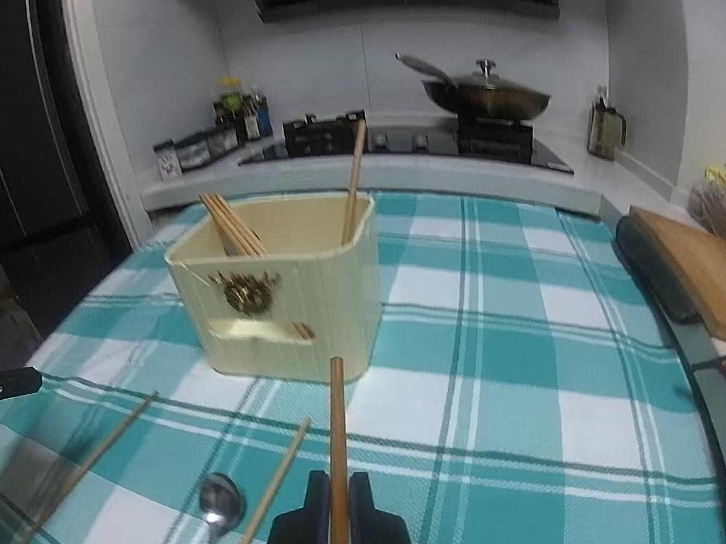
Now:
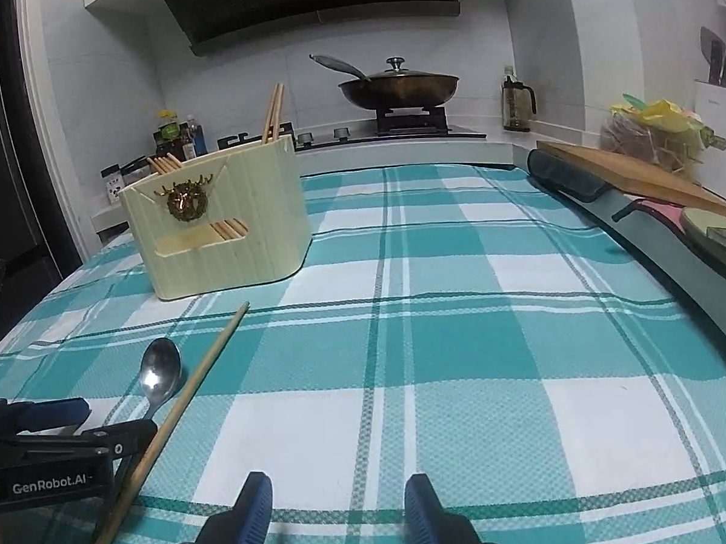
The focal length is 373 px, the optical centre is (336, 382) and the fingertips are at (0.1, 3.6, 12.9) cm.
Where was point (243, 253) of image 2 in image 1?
[307, 354]
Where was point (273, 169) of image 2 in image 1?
[349, 278]
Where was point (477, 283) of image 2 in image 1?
[541, 441]
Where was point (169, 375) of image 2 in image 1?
[229, 514]
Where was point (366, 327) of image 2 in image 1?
[426, 490]
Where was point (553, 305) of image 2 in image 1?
[603, 488]
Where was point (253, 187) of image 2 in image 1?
[325, 298]
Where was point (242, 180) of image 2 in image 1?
[314, 289]
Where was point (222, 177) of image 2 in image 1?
[290, 280]
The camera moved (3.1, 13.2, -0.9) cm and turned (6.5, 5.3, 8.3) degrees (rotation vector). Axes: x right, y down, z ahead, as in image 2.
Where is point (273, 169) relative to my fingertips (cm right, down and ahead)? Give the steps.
Match in image 1: (349, 278)
Lens distortion: too large to triangulate
Depth by eye ~ 27.1 cm
Right of the camera ~ -5.3 cm
Down from the camera ~ -17.7 cm
From the fingertips = (right, down, depth) - fingertips = (-5.3, -17.7, 27.1) - (0.1, 3.6, 12.9) = (-5.4, -21.3, 14.2) cm
Is that point where the fingertips would close? no
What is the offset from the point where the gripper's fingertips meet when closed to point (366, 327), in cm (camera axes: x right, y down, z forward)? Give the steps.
Match in image 1: (426, 490)
Lens distortion: small
Without the rotation = (426, 490) rotated by (-6.5, -5.3, -8.3) degrees = (411, 523)
Disparity in y = 523 - 327 = 196 px
Pixels from centre = 523 - 382 = 141 px
Depth = (focal length * move down - pixels from centre * move ahead) / disparity = (373 * 13.2 - 141 * (-0.9)) / 196 = (4923.6 - (-126.9)) / 196 = 5050.5 / 196 = 25.8 cm
Right of the camera = (x - centre x) * depth / focal length = (366 - 336) * 25.8 / 373 = 2.1 cm
Down from the camera = (y - centre y) * depth / focal length = (327 - 382) * 25.8 / 373 = -3.8 cm
From the fingertips = (right, down, depth) - fingertips = (2.1, -3.8, 25.8) - (0.1, 3.6, 12.9) = (2.0, -7.4, 12.9) cm
Is that point where the fingertips would close? no
